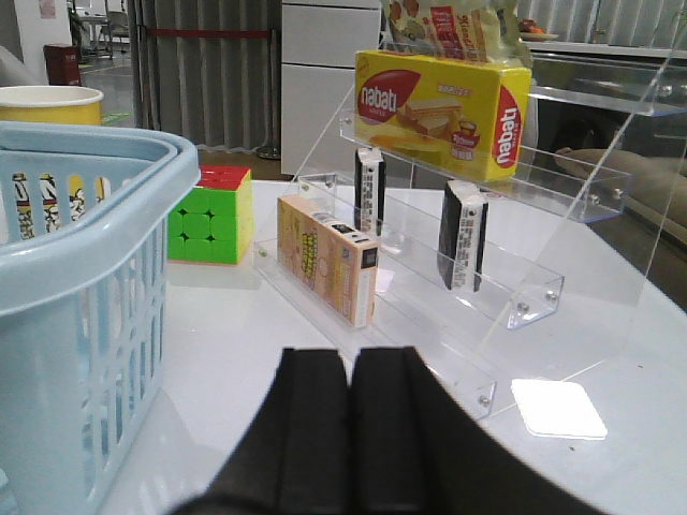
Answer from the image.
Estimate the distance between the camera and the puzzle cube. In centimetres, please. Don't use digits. Fifty-eight centimetres
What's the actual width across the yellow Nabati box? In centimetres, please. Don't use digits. Nine centimetres
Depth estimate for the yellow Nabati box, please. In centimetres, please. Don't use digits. Forty-six centimetres
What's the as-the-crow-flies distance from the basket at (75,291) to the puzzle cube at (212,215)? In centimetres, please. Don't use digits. Thirty-nine centimetres
